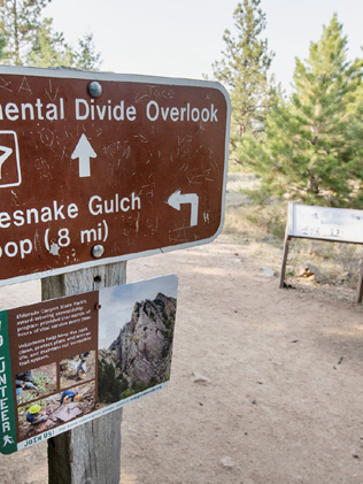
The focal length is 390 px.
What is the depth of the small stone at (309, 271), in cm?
629.7
